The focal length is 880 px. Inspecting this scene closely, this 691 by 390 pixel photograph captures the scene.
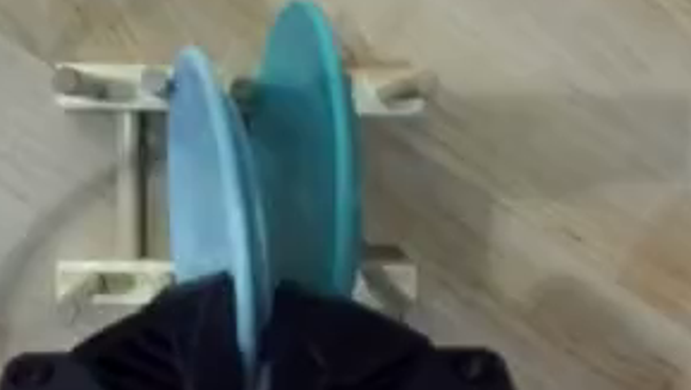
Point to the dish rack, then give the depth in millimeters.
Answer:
(99, 84), 289 millimeters

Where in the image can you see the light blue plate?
[209,199]

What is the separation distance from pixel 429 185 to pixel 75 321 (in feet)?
0.454

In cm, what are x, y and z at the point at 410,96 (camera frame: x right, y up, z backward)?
(2.2, 3.4, -31.1)

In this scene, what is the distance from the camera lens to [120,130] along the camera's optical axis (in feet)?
1.000

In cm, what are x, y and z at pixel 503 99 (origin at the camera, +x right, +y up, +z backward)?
(5.6, 3.4, -32.6)

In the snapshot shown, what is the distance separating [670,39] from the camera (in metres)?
0.334

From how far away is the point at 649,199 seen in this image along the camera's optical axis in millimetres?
337

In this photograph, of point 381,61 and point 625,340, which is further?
point 625,340

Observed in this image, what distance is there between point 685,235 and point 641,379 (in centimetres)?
5.6

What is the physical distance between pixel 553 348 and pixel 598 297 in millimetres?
25

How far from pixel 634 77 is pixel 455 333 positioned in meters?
0.113

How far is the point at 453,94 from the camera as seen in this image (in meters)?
0.324

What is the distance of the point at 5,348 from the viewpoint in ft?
1.006

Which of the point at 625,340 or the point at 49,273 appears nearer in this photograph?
the point at 49,273

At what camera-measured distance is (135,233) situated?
30.5 centimetres

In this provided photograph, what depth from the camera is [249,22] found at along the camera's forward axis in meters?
0.311

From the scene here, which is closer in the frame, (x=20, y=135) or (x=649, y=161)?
(x=20, y=135)

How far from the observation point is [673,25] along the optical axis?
0.333 meters
